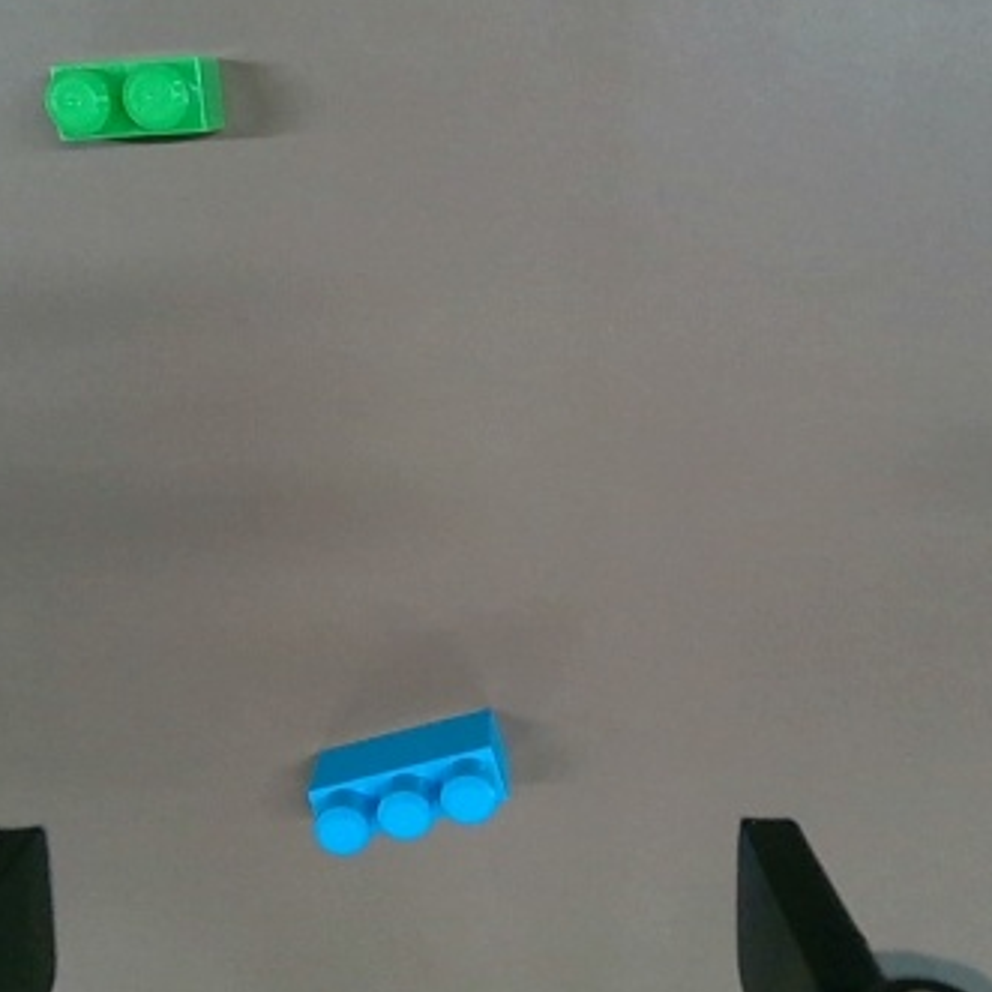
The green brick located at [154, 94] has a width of 1.2 inches.
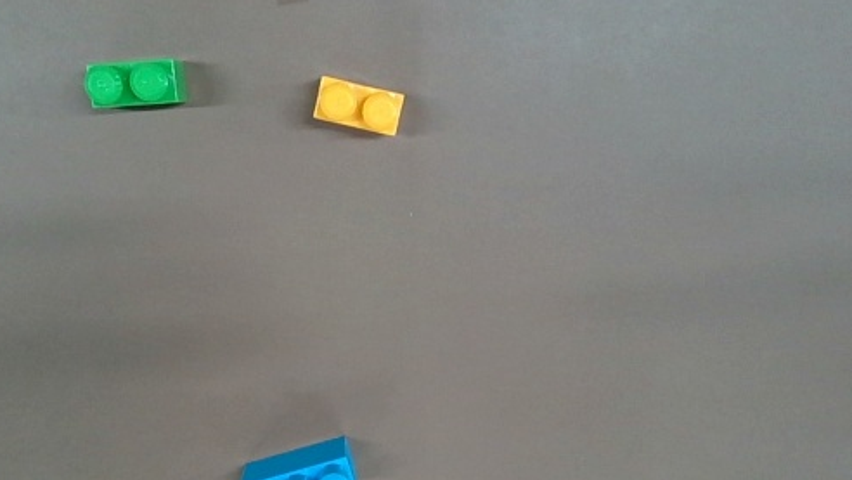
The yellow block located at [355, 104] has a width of 1.2 inches.
